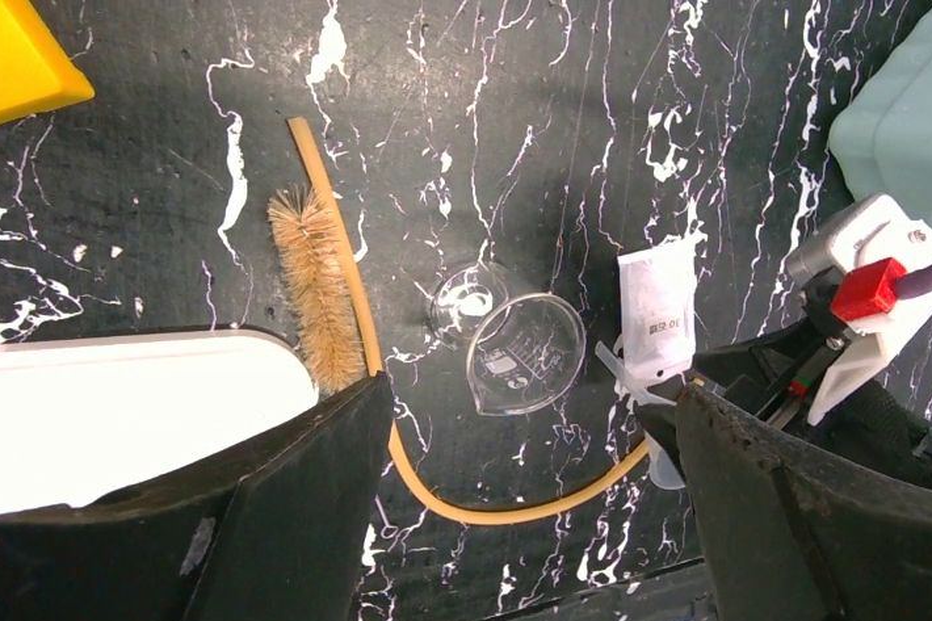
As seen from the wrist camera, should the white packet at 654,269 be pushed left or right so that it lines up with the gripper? Left.
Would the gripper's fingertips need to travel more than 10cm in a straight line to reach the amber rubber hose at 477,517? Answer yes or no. Yes.
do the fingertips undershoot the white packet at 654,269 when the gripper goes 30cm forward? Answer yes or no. No.
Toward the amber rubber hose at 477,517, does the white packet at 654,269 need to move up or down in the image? Down.
